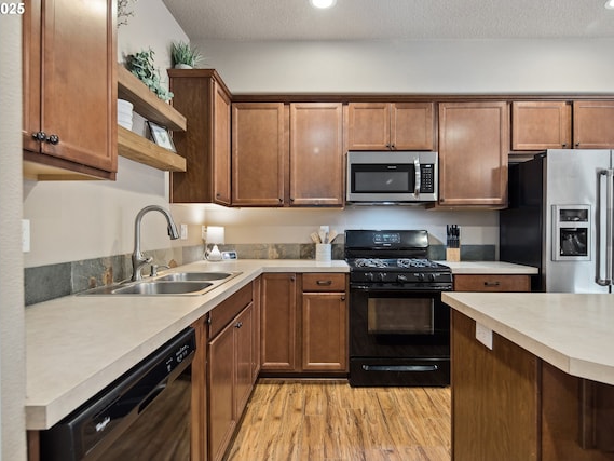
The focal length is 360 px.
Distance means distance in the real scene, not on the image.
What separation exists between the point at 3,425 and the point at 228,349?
1.30 m

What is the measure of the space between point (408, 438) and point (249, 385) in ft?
3.36

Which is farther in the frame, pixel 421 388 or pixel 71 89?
pixel 421 388

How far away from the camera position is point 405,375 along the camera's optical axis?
106 inches

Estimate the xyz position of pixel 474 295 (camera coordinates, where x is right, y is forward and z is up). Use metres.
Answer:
(0.70, 1.47, -0.27)

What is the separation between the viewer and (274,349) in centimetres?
280

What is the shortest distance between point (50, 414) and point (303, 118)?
2754 mm

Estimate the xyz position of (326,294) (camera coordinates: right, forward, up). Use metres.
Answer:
(0.15, 2.78, -0.50)

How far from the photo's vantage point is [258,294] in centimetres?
273

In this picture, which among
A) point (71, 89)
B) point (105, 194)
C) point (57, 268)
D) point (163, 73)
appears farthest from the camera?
point (163, 73)

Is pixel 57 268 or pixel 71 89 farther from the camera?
pixel 57 268

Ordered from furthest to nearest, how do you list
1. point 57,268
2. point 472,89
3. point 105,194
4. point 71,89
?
point 472,89 > point 105,194 > point 57,268 > point 71,89

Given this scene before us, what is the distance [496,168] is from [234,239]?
2.40m

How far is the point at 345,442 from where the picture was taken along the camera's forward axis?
200 centimetres

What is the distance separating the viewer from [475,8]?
257cm

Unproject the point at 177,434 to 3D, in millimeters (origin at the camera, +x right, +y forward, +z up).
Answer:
(-420, 1177, -663)

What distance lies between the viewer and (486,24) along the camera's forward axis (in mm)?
2773

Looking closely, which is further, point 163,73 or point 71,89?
point 163,73

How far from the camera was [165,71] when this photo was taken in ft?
8.37

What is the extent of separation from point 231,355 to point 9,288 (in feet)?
4.70

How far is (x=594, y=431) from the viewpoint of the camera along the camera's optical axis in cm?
89

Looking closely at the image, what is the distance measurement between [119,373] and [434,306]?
235cm

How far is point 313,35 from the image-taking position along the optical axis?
297 centimetres
